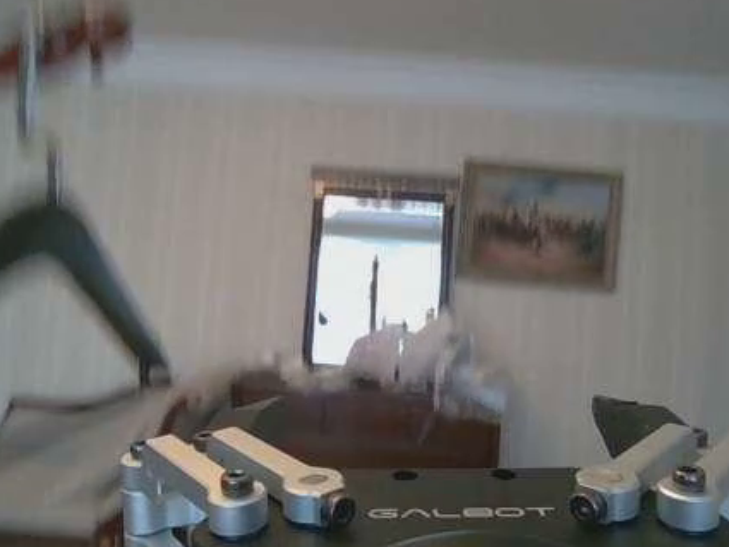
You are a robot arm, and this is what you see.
**Question:** At what distance from the camera does pixel <726, 367> appear, in cm? Use a full sentence.
**Answer:** From the viewpoint of this photo, pixel <726, 367> is 329 cm away.

**Question:** Tell me the distance between the camera and pixel <680, 292>. Use cm. Use a full sentence.
**Answer:** Relative to the camera, pixel <680, 292> sits at a depth of 333 cm.

**Question:** What distance separates pixel <64, 321> from the camera, in cm? Tell me briefly.
**Answer:** Pixel <64, 321> is at a depth of 349 cm.

**Question:** Range to pixel <680, 160>, in cm? Use a full sentence.
**Answer:** From the look of it, pixel <680, 160> is 336 cm from the camera.

**Question:** How far away from the viewer does pixel <705, 186> sit, in cm? Tell me briefly.
**Answer:** The camera is separated from pixel <705, 186> by 335 cm.

**Question:** depth from camera for pixel <347, 174>
Use cm. Tell me briefly.
**Answer:** Along the camera's viewing axis, pixel <347, 174> is 340 cm out.

**Question:** how far apart pixel <726, 367> and pixel <680, 292>
Use cm. Use a full sentence.
**Answer:** Measured point to point, pixel <726, 367> and pixel <680, 292> are 44 cm apart.

**Question:** Find the depth of pixel <534, 443>. Use cm. Tell me briefly.
**Answer:** Pixel <534, 443> lies at roughly 333 cm from the camera.

